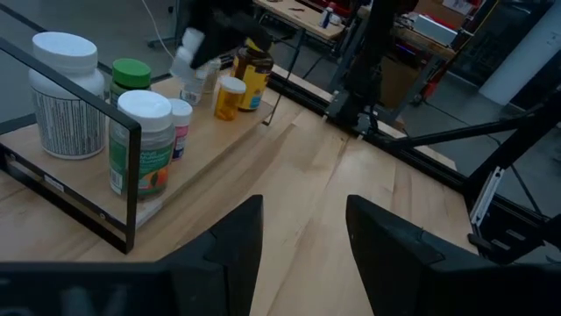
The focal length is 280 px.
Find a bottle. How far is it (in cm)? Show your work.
Location: (254, 62)
Edge pixels: (231, 70), (266, 82)
Span in pixels = √((266 - 231)² + (82 - 70)²) = 37 px
Actual span ≈ 6.7 cm
Depth = focal length × actual span / span in pixels = 280 × 6.7 / 37 = 50.7 cm
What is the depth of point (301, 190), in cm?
52.1
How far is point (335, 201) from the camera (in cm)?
53.4
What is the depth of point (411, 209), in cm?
60.9
